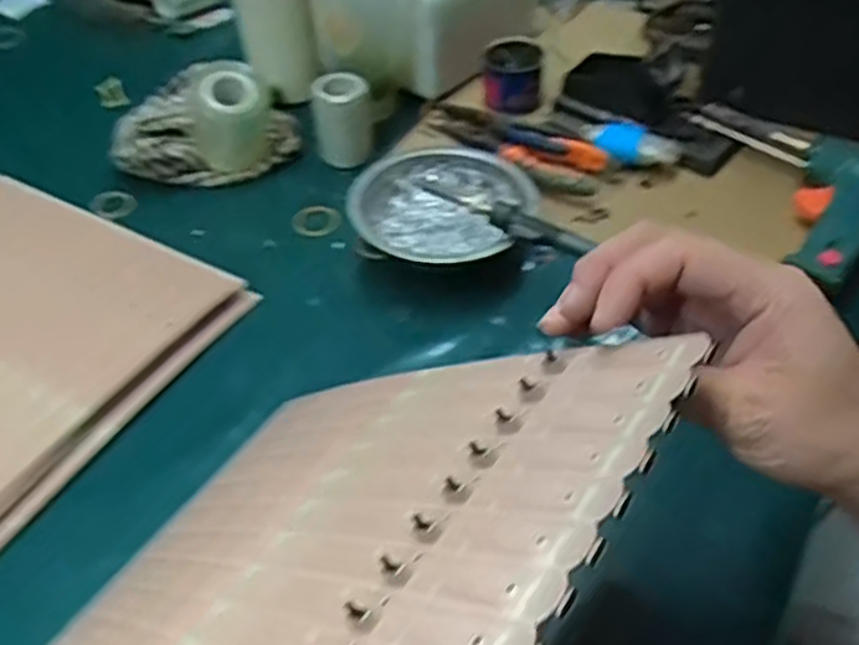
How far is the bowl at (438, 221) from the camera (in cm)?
57.5
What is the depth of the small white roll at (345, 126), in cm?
62.8
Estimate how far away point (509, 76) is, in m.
0.661
